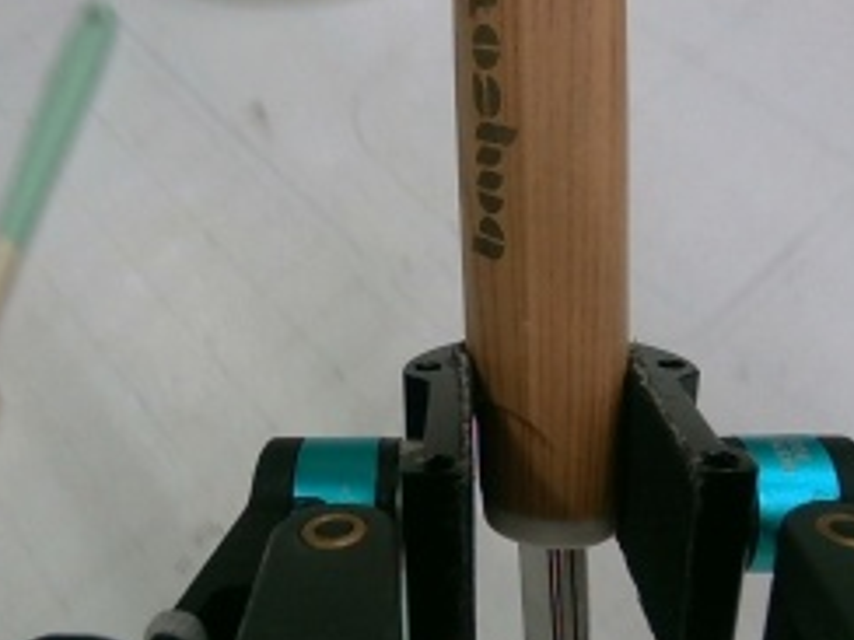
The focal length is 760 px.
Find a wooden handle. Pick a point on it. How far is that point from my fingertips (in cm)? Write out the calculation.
Where the fingertips would meet: pixel (526, 423), depth: about 11.2 cm
Wooden handle: pixel (540, 8), depth: about 8.4 cm
Ahead = object depth - fingertip depth = 8.4 - 11.2 = -2.8 cm
Right of the fingertips: about -0.1 cm
Down from the fingertips: about -4.8 cm
Distance = sqrt(ahead^2 + right^2 + down^2) = sqrt((-2.8)^2 + (-0.1)^2 + (-4.8)^2) = 5.6 cm
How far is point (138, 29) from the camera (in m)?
0.284
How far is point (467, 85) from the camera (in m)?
0.090
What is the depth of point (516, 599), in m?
0.186
